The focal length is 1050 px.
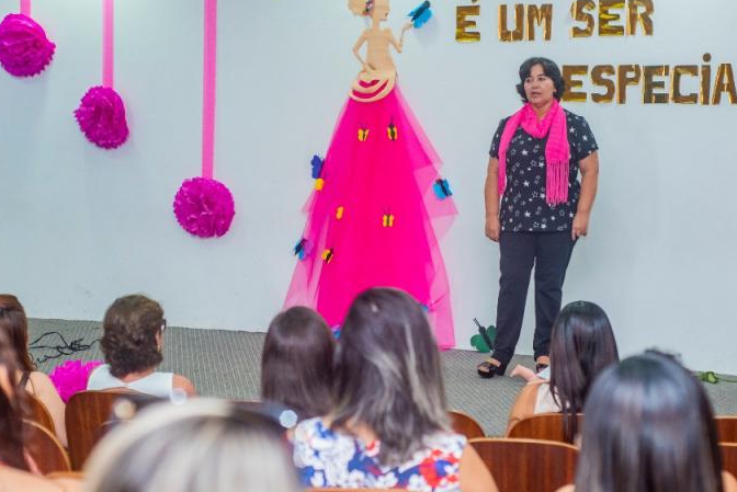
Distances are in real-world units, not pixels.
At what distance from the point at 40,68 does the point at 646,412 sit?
674 centimetres

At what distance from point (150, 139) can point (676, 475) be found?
6148 mm

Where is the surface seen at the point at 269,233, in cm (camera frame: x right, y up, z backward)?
(-65, 8, -681)

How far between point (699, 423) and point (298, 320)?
1.37 metres

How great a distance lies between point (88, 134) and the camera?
7185mm

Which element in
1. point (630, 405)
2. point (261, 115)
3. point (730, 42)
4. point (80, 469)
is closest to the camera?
point (630, 405)

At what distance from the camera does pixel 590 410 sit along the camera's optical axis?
4.60ft

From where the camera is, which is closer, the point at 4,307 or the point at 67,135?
the point at 4,307

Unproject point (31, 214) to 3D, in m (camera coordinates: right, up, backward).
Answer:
(-2.41, 0.23, -7.49)

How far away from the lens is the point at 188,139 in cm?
700

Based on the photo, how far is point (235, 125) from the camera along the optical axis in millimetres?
6862

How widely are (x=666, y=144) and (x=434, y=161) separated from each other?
1.36 meters

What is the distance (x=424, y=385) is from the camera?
208 centimetres

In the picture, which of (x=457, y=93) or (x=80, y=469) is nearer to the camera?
(x=80, y=469)

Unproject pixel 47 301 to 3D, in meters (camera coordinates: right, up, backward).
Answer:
(-2.30, -0.40, -7.49)

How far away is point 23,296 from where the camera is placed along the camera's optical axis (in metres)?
7.54

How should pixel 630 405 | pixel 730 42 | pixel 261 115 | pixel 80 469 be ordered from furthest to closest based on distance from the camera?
pixel 261 115, pixel 730 42, pixel 80 469, pixel 630 405

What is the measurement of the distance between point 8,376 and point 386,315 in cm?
77

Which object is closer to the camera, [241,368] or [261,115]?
[241,368]

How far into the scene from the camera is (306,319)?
2607 mm

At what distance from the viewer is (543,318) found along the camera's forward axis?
5514mm

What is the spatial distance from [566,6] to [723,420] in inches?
146

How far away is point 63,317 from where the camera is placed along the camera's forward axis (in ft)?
24.4
